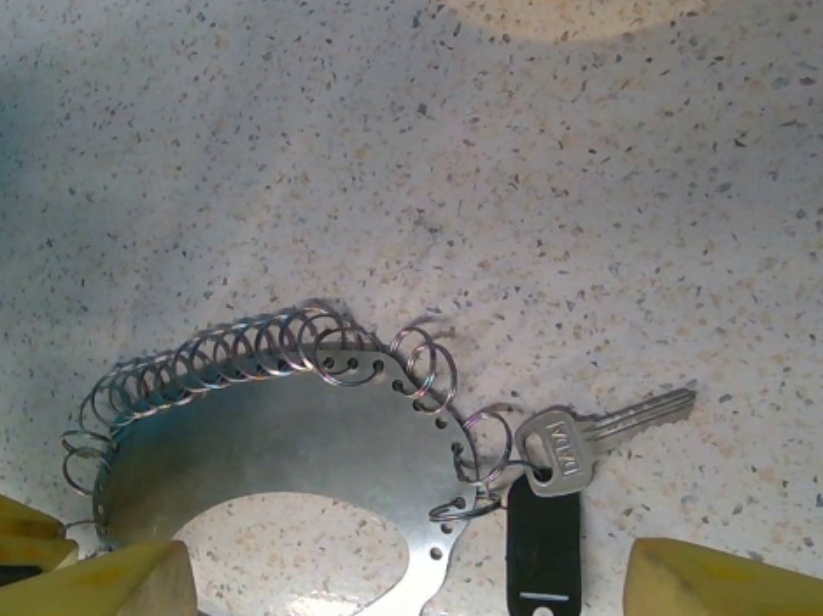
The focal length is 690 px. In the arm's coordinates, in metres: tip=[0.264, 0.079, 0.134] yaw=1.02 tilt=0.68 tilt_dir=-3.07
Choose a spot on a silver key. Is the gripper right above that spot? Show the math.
Silver key: pixel (573, 443)
Going straight down, the gripper lands at: (584, 461)
Error right in the picture ≈ -0.003 m
Error up in the picture ≈ 0.005 m
Picture right, in the arm's axes = (cos(yaw), sin(yaw)) = (cos(1.02), sin(1.02)) = (0.523, 0.852)
Picture up, in the arm's axes = (-sin(yaw), cos(yaw)) = (-0.852, 0.523)
Move = error right × picture right + error up × picture up = -0.003 × (0.523, 0.852) + 0.005 × (-0.852, 0.523) = (-0.006, 0.000) m
Goal = tip + move = (0.264, 0.079) + (-0.006, 0.000) = (0.258, 0.079) m
Distance to move = √((-0.006)² + 0.000²) = 0.006 m
Lined up (within 0.02 m)? 0.006 < 0.02, so yes
